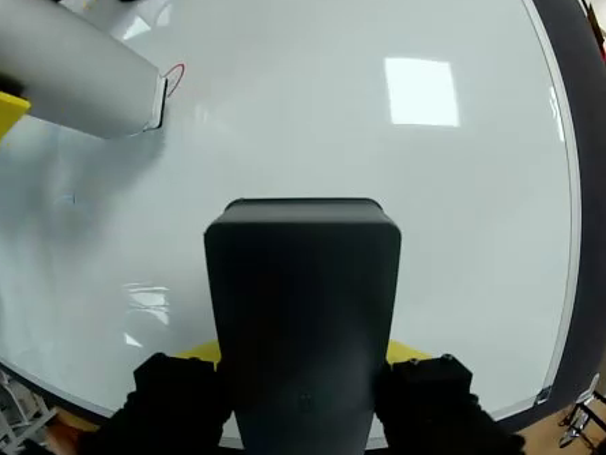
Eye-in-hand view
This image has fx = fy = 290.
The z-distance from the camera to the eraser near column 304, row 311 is 7cm.
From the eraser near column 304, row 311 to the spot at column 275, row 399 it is 4cm.
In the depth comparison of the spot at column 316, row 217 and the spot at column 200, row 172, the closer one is the spot at column 316, row 217.
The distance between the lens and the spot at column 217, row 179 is 19cm.
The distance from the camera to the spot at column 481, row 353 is 19cm.
